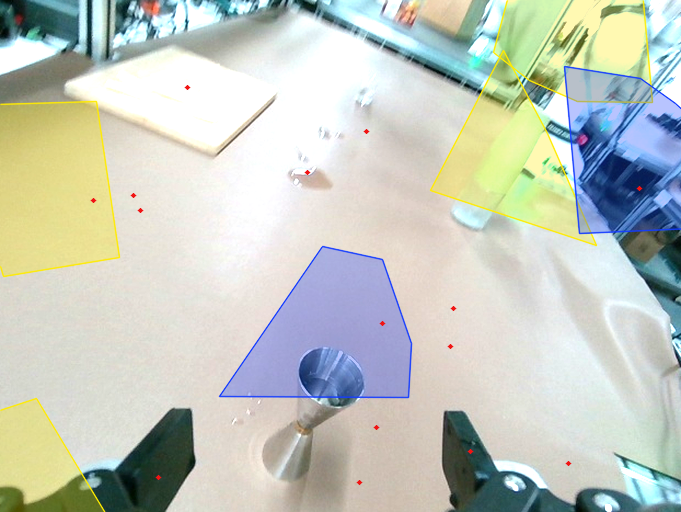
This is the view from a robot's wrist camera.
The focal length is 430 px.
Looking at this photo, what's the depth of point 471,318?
583 mm.

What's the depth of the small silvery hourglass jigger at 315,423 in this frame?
301 mm.

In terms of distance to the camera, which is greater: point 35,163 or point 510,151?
Point 510,151.

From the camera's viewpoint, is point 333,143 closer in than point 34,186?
No.

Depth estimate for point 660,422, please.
554 mm.

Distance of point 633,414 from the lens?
548 mm.

